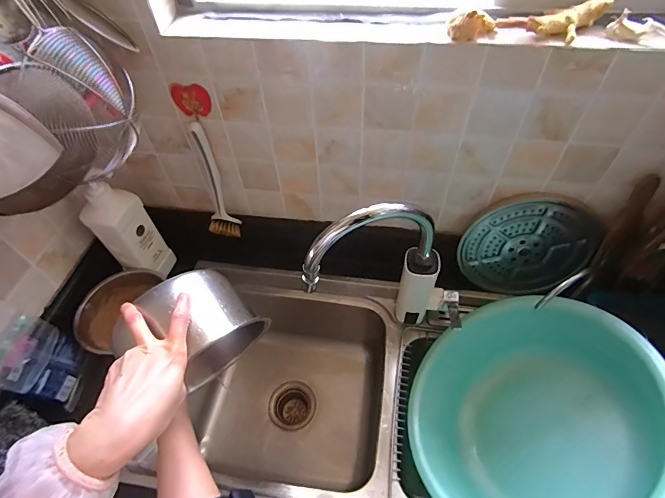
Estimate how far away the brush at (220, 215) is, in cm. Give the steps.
Edge pixels: (190, 123), (237, 237)
True size parallel to the image plane ≈ 22.2 cm
Size in pixels = √((237 − 190)² + (237 − 123)²) = 123 px
Focal length ≈ 380 px
Depth = focal length × true size ÷ size in pixels = 380 × 22.2 ÷ 123 = 68.6 cm
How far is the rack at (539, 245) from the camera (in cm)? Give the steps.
Edge pixels: (458, 244), (599, 244)
True size parallel to the image plane ≈ 25.6 cm
Size in pixels = 599 − 458 = 141 px
Depth = focal length × true size ÷ size in pixels = 380 × 25.6 ÷ 141 = 69.0 cm
